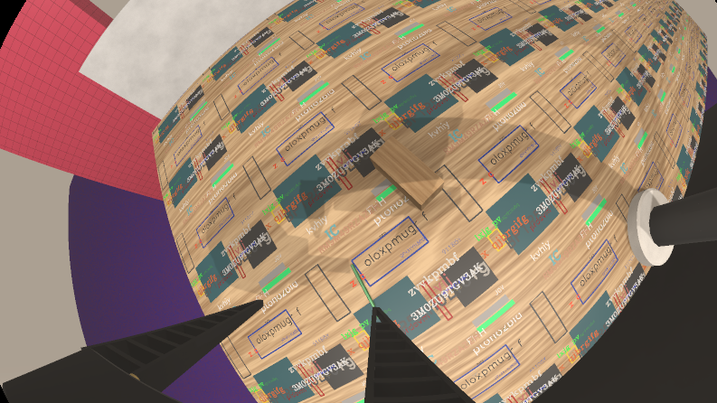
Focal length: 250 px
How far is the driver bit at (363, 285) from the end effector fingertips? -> The distance separating the driver bit at (363, 285) from the fingertips is 3.5 in.
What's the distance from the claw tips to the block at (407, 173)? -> The straight-line distance between the gripper tips and the block at (407, 173) is 5.2 in.
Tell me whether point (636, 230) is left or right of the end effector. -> To line up with point (636, 230), the gripper must shift right.
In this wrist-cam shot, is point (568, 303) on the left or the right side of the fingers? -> With respect to the fingers, point (568, 303) is located on the right.
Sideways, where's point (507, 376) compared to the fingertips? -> The side offset from the fingertips to point (507, 376) works out to 6.4 in right.
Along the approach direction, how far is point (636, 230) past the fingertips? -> The approach depth from the fingertips to point (636, 230) is about 1.2 in.
